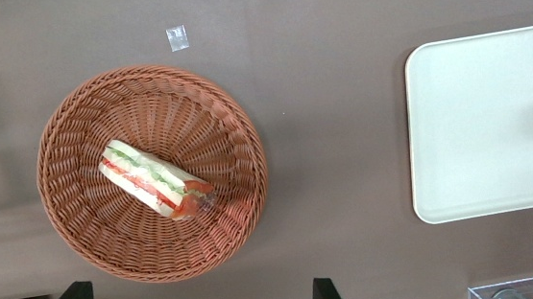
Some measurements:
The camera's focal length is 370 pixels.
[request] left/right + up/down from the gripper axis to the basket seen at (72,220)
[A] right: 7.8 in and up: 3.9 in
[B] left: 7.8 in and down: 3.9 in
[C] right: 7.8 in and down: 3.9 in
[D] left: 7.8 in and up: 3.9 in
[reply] B
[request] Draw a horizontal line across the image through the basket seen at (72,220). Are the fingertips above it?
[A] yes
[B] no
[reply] B
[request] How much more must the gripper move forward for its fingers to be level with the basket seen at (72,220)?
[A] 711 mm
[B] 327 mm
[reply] B
